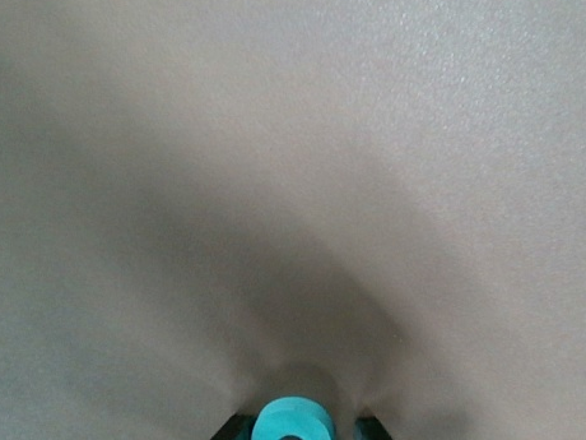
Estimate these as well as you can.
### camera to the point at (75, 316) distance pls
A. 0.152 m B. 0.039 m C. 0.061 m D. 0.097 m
A

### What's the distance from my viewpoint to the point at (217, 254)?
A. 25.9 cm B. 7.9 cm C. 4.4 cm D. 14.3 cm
D

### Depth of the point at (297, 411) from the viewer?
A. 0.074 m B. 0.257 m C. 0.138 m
C

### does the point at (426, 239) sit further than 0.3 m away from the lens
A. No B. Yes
A

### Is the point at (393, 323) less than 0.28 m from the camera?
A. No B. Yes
B

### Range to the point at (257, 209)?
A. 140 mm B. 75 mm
A

